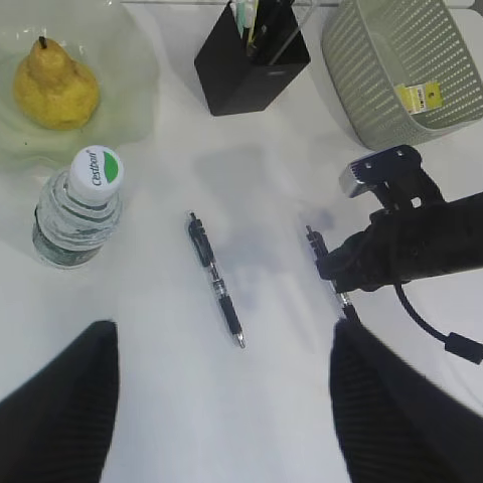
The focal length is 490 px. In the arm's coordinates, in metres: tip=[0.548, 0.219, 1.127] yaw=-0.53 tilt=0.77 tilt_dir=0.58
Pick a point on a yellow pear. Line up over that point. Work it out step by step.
Yellow pear: at (56, 91)
Where the gripper would land: (59, 372)
Offset right in the image ≈ -0.034 m
Offset up in the image ≈ 0.236 m
Image right, in the arm's axes = (cos(yaw), sin(yaw)) = (cos(-0.53), sin(-0.53)) = (0.863, -0.506)
Image up, in the arm's axes = (-sin(yaw), cos(yaw)) = (0.506, 0.863)
Move = offset right × image right + offset up × image up = -0.034 × (0.863, -0.506) + 0.236 × (0.506, 0.863) = (0.090, 0.221) m
Target = tip + move = (0.548, 0.219) + (0.090, 0.221) = (0.638, 0.440) m
Length of the move = √(0.090² + 0.221²) = 0.239 m
Lined up to begin with (within 0.02 m)? 0.239 ≥ 0.02, so no
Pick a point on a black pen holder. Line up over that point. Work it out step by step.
Black pen holder: at (237, 85)
Where the gripper would land: (59, 372)
Offset right in the image ≈ 0.140 m
Offset up in the image ≈ 0.286 m
Image right, in the arm's axes = (cos(yaw), sin(yaw)) = (cos(-0.53), sin(-0.53)) = (0.863, -0.506)
Image up, in the arm's axes = (-sin(yaw), cos(yaw)) = (0.506, 0.863)
Move = offset right × image right + offset up × image up = 0.140 × (0.863, -0.506) + 0.286 × (0.506, 0.863) = (0.266, 0.176) m
Target = tip + move = (0.548, 0.219) + (0.266, 0.176) = (0.814, 0.395) m
Length of the move = √(0.266² + 0.176²) = 0.319 m
Lined up to begin with (within 0.02 m)? 0.319 ≥ 0.02, so no
